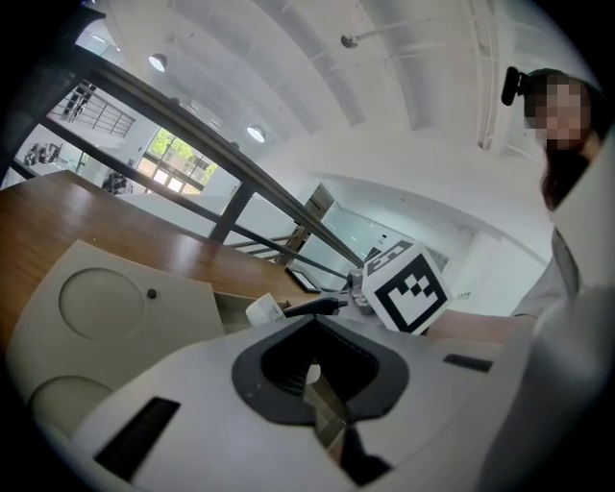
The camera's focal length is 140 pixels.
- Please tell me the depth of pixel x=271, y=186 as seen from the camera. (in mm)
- Around 527 millimetres.
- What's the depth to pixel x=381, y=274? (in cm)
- 10.3 centimetres, roughly.
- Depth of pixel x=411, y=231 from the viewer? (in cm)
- Roughly 292.8 centimetres.
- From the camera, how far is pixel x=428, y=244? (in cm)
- I'd say 267.0 centimetres.
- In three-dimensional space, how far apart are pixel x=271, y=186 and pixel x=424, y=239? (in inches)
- Looks like 137.7 inches.
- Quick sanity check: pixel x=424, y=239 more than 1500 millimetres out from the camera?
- Yep.
